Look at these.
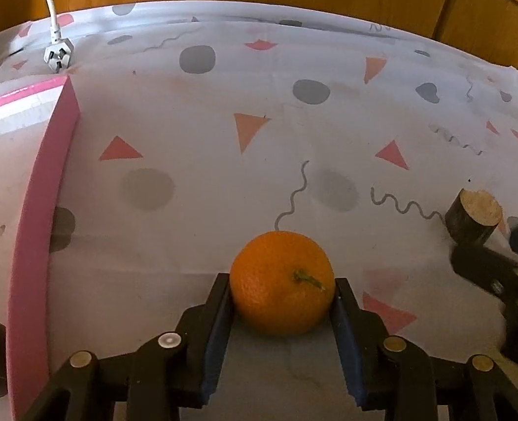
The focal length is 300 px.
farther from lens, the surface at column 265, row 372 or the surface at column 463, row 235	surface at column 463, row 235
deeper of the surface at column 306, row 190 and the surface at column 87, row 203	surface at column 306, row 190
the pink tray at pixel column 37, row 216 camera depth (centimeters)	11
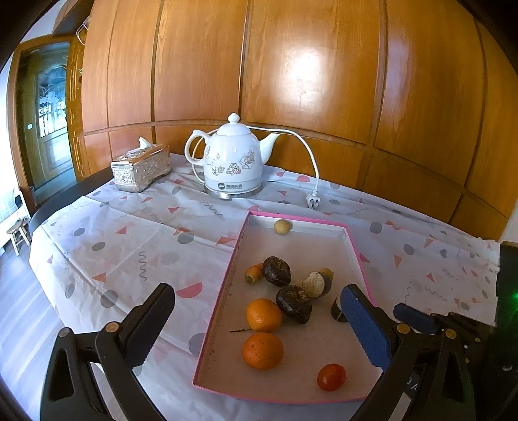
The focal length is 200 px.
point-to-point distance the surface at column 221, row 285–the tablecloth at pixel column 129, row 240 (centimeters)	22
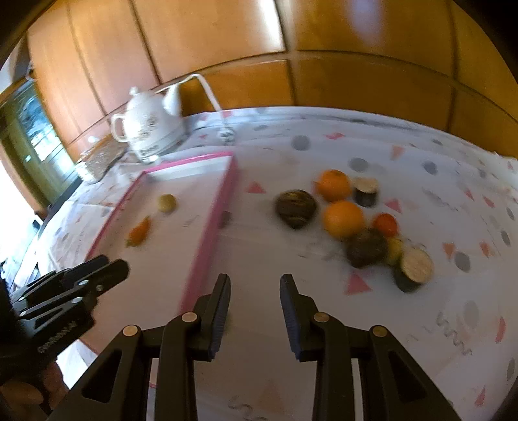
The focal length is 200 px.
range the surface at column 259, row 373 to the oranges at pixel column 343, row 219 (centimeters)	15
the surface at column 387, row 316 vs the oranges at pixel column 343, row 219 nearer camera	surface at column 387, row 316
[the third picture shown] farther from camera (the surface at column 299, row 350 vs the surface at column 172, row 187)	surface at column 172, row 187
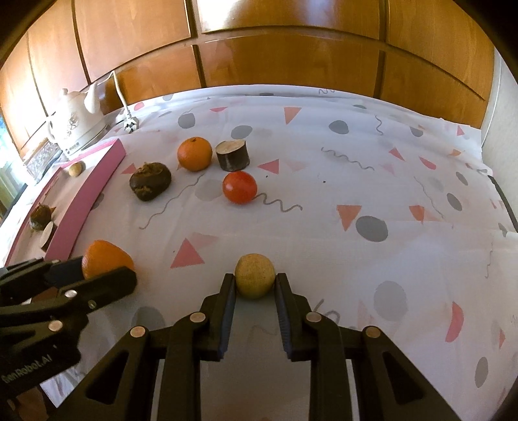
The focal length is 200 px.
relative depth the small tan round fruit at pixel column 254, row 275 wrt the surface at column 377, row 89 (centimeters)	-18
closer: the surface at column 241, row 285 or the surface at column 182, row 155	surface at column 241, row 285
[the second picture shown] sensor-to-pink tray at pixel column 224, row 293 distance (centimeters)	23
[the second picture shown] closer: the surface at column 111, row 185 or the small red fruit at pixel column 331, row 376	small red fruit at pixel column 331, row 376
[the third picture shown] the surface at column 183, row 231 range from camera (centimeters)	23
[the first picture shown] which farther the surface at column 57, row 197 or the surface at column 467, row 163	surface at column 467, row 163
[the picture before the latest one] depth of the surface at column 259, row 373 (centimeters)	12
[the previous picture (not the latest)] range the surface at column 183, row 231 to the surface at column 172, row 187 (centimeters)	11
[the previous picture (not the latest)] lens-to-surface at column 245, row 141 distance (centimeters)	33
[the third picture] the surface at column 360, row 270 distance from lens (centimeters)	16
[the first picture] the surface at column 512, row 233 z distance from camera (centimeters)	15
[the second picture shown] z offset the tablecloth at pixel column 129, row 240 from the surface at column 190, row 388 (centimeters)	18
